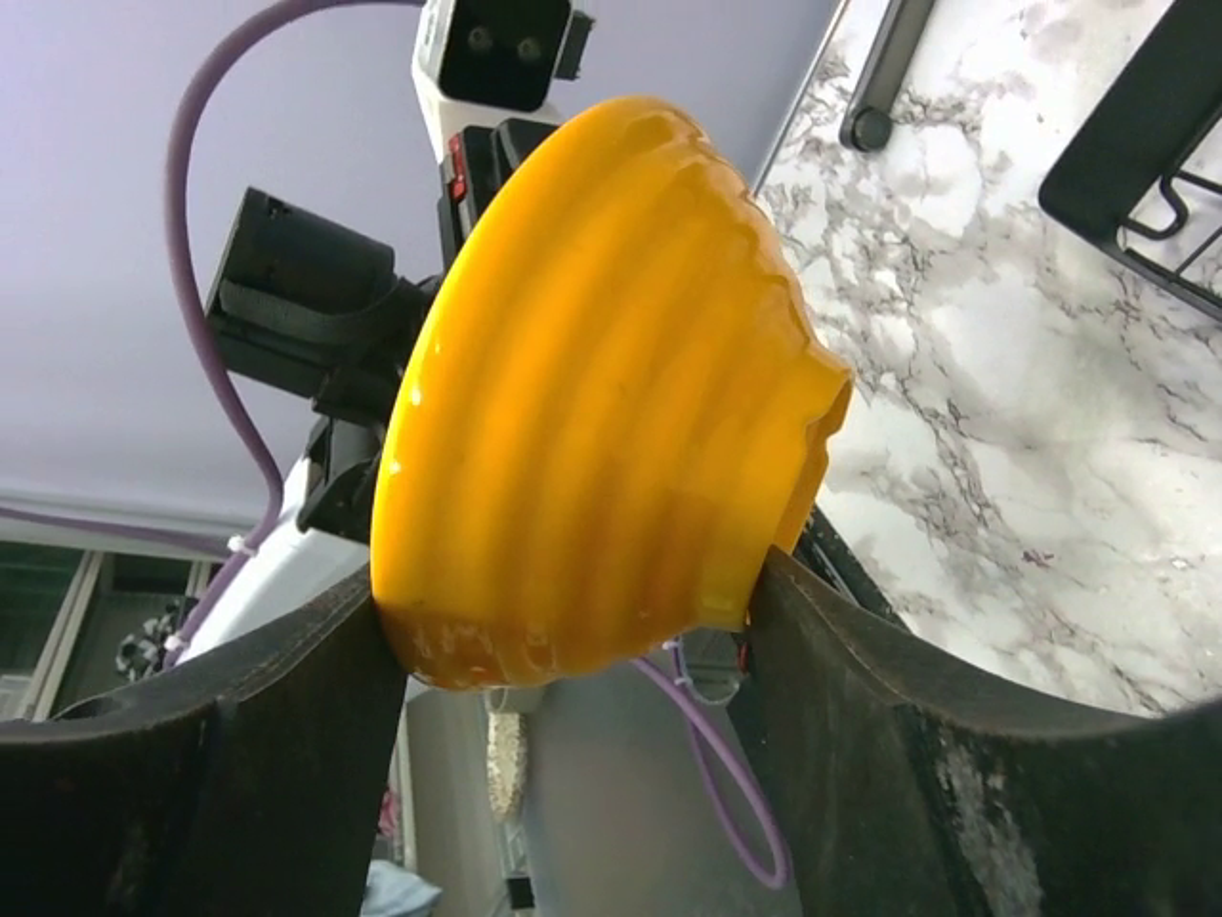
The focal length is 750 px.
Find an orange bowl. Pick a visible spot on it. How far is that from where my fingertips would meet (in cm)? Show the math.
Where the fingertips would meet: at (585, 561), depth ≈ 14.9 cm
Orange bowl: at (590, 381), depth ≈ 10.6 cm
Ahead = object depth - fingertip depth = 10.6 - 14.9 = -4.3 cm
Right of the fingertips ≈ 0.3 cm
Down from the fingertips ≈ -3.1 cm
Straight-line distance = sqrt(ahead^2 + right^2 + down^2) = sqrt((-4.3)^2 + 0.3^2 + (-3.1)^2) = 5.3 cm
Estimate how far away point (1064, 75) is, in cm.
36.0
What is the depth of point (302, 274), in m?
0.268
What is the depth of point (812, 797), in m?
0.100
